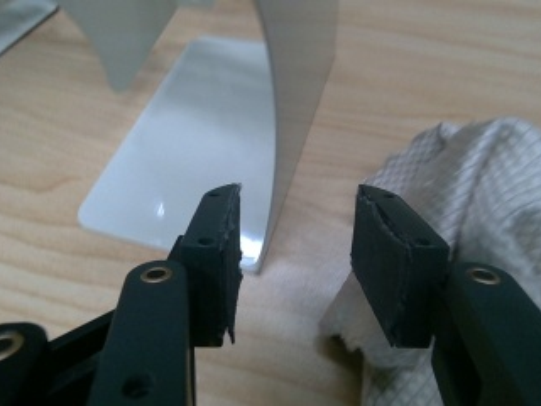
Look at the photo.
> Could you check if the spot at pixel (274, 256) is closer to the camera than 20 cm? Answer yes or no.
Yes
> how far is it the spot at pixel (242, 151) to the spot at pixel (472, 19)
Estimated: 16.2 cm.
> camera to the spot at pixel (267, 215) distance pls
Looks like 15.2 cm.
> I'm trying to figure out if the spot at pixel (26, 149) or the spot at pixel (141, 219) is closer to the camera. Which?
The spot at pixel (141, 219) is nearer the lens.
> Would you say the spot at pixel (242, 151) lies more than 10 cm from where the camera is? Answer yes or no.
Yes
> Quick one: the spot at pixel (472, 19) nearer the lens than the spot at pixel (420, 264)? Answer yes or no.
No
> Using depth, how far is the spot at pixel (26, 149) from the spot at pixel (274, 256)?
14.1 cm
